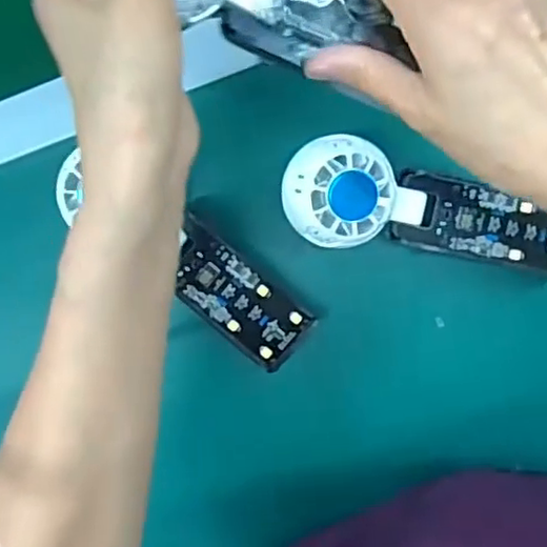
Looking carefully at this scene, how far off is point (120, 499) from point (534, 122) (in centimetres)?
21.6

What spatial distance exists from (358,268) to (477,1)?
0.228 meters

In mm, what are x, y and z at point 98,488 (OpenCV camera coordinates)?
(-69, 83, 274)

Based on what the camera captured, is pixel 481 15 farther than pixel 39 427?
No

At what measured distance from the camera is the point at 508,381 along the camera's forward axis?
0.445m

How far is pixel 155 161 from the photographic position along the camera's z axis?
24.6 centimetres

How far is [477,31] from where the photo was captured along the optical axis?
0.241 m

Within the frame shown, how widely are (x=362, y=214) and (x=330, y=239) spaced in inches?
0.89

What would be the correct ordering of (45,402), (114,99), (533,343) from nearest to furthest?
(114,99) < (45,402) < (533,343)

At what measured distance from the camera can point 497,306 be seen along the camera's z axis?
1.458ft

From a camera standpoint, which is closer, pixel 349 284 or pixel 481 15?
pixel 481 15

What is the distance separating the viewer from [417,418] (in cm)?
45.2

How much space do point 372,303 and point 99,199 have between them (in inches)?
9.70

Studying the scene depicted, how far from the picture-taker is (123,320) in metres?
0.260

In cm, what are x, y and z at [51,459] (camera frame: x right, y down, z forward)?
(-8.5, 7.0, 26.4)

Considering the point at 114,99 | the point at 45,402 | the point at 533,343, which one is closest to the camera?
the point at 114,99

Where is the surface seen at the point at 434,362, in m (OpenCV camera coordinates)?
(0.102, 0.055, 0.451)

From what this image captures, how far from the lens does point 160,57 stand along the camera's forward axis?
0.770ft

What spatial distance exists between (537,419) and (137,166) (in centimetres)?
31.6

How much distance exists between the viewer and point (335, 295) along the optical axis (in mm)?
451

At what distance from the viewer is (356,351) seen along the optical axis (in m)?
0.454

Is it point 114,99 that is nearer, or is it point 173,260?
point 114,99

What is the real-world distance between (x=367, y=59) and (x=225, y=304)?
188 mm
